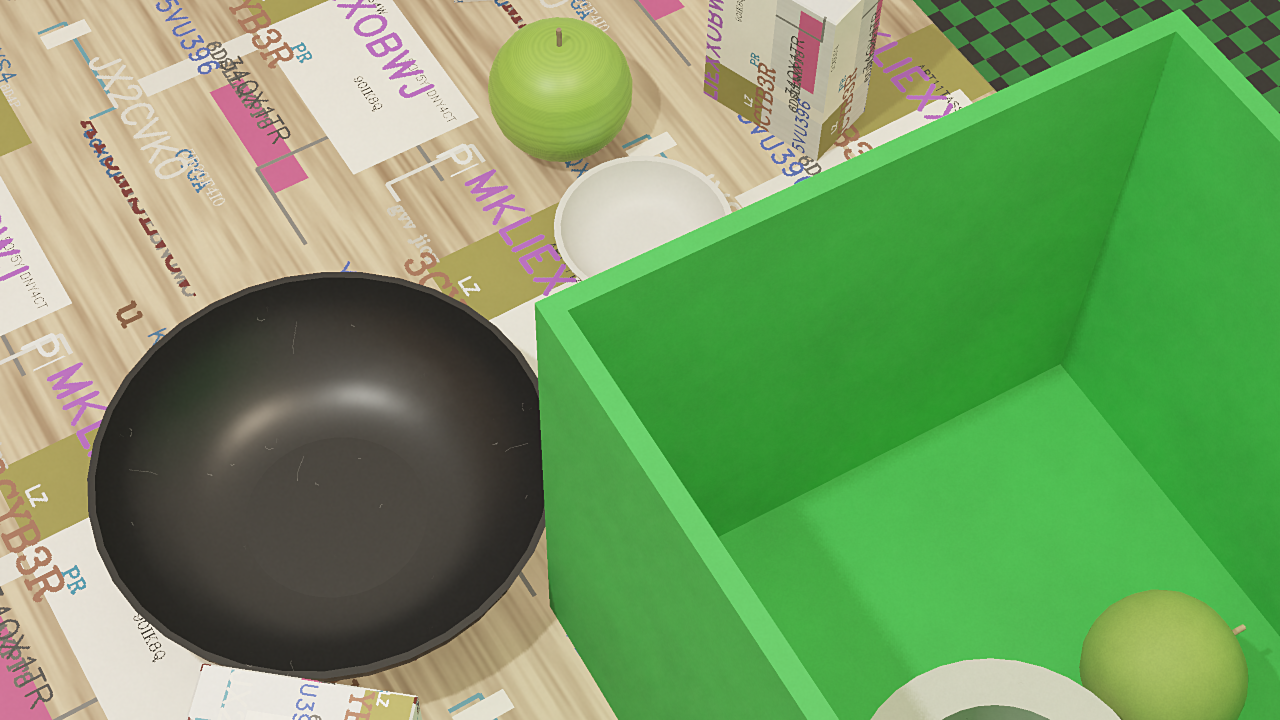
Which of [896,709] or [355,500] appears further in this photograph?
[355,500]

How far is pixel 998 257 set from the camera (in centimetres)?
78.5

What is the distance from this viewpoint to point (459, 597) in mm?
819

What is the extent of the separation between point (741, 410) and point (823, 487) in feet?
0.354

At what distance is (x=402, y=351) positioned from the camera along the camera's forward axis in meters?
0.877

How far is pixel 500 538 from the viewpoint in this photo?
0.832 m

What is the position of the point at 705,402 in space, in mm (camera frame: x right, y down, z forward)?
(24, 16, 750)

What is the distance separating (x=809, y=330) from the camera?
749mm

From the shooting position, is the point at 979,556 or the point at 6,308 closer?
the point at 979,556

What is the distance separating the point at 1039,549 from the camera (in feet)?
2.790

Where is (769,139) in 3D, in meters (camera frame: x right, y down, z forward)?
(0.062, -0.105, 0.971)

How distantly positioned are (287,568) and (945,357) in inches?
11.17

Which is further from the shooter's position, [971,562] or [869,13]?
[869,13]

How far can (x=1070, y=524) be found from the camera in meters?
0.857

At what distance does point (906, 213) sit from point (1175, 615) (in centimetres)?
18.8

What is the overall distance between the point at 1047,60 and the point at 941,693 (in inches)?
54.00

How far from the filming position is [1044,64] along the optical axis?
203.1 cm
